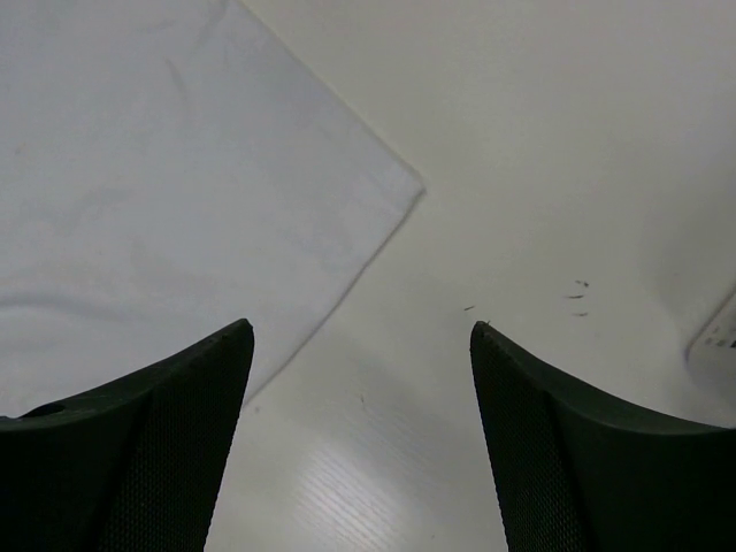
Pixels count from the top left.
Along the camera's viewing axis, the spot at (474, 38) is 30 cm out.
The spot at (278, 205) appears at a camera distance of 30 cm.
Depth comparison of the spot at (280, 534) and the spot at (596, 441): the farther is the spot at (280, 534).
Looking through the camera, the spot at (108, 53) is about 28 cm away.
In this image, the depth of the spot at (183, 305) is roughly 29 cm.
